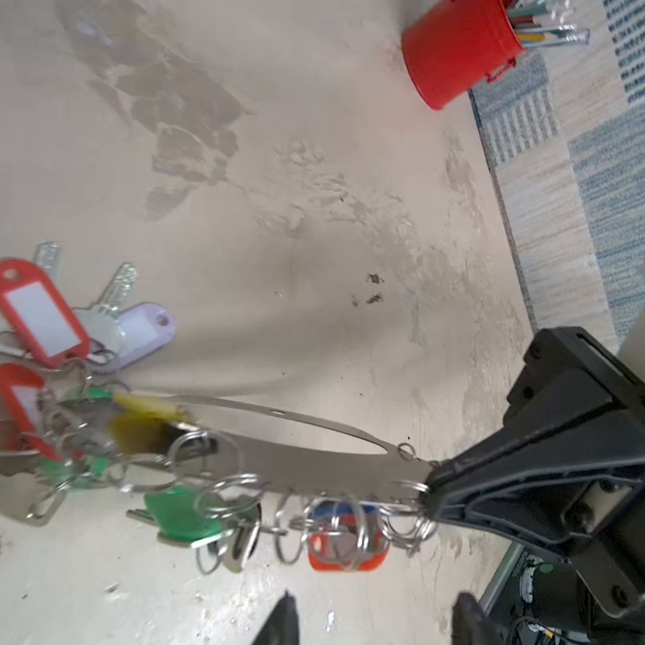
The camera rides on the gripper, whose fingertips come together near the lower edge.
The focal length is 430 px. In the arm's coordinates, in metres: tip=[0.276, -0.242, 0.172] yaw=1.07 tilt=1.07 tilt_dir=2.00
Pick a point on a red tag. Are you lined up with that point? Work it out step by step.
Red tag: at (25, 294)
Where the gripper would land if it went straight down: (113, 566)
Gap right in the picture ≈ -0.054 m
Gap up in the picture ≈ 0.107 m
Picture right, in the arm's axes = (cos(yaw), sin(yaw)) = (cos(1.07), sin(1.07)) = (0.480, 0.877)
Picture up, in the arm's axes = (-sin(yaw), cos(yaw)) = (-0.877, 0.480)
Move = gap right * picture right + gap up * picture up = -0.054 * (0.480, 0.877) + 0.107 * (-0.877, 0.480) = (-0.120, 0.004) m
Goal = tip + move = (0.276, -0.242) + (-0.120, 0.004) = (0.156, -0.238) m
Distance to move = sqrt((-0.120)^2 + 0.004^2) = 0.120 m
Lined up (within 0.02 m)? 0.120 >= 0.02, so no
